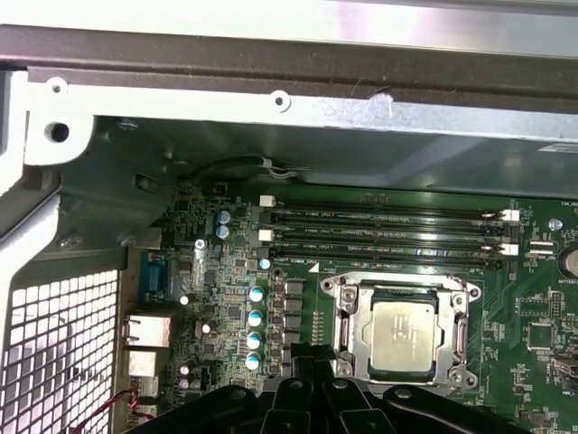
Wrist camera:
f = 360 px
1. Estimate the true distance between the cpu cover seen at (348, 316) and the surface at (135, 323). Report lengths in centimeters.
That's roughly 12.4 cm.
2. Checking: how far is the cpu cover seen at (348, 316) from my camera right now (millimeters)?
Maybe 222 mm.
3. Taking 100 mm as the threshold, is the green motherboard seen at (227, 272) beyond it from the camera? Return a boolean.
true
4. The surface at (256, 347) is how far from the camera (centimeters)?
That's 21.7 cm.
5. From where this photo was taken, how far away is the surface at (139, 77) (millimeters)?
79 mm from the camera.
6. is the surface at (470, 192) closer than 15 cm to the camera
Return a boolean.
false
